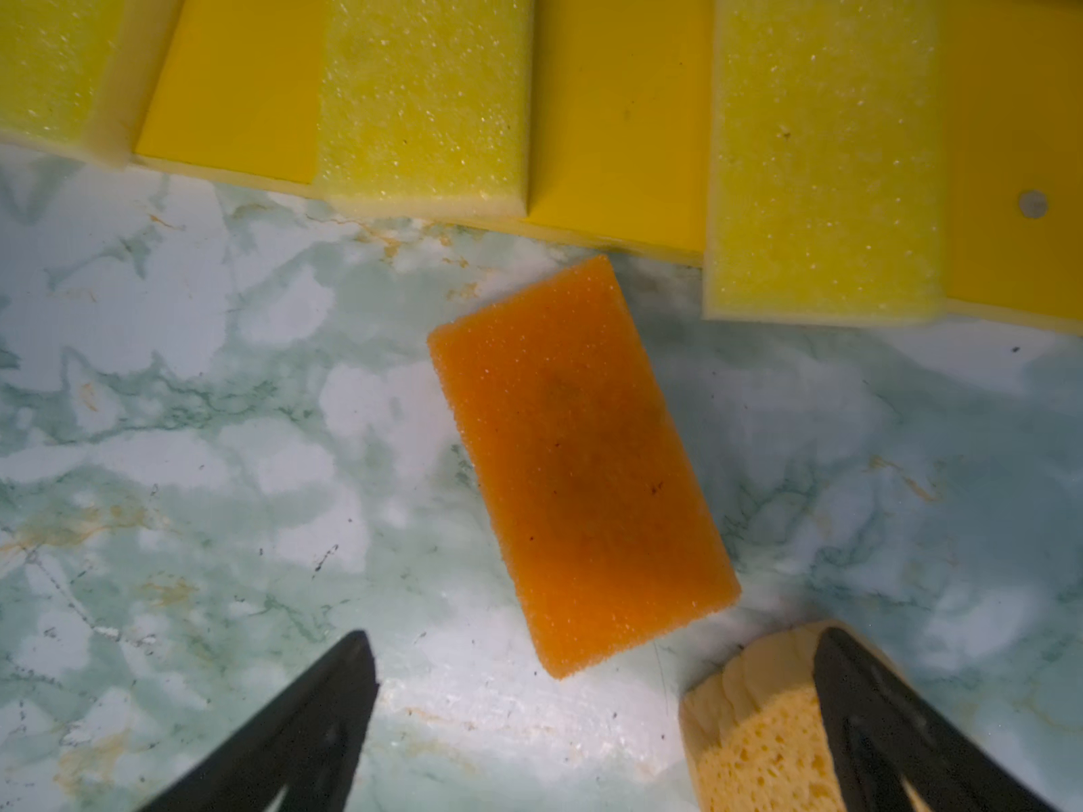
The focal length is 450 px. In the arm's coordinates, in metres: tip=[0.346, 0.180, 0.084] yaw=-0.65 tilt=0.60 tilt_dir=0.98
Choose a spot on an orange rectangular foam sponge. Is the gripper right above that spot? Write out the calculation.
Orange rectangular foam sponge: at (600, 517)
Going straight down, the gripper lands at: (588, 586)
Offset right in the image ≈ 0.003 m
Offset up in the image ≈ 0.020 m
Image right, in the arm's axes = (cos(yaw), sin(yaw)) = (cos(-0.65), sin(-0.65)) = (0.796, -0.605)
Image up, in the arm's axes = (-sin(yaw), cos(yaw)) = (0.605, 0.796)
Move = offset right · image right + offset up · image up = 0.003 · (0.796, -0.605) + 0.020 · (0.605, 0.796) = (0.014, 0.014) m
Goal = tip + move = (0.346, 0.180) + (0.014, 0.014) = (0.360, 0.194) m
Distance to move = √(0.014² + 0.014²) = 0.01980 m
Lined up (within 0.02 m)? 0.01980 < 0.02, so yes
